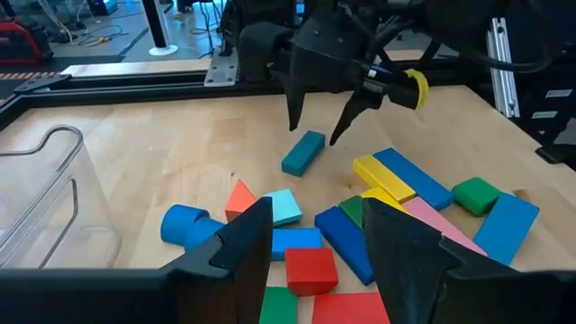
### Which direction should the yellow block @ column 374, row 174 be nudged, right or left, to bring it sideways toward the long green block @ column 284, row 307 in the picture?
Left

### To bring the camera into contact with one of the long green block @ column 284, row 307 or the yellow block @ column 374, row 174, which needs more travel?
The yellow block

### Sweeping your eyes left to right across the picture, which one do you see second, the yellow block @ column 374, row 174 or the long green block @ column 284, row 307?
The yellow block

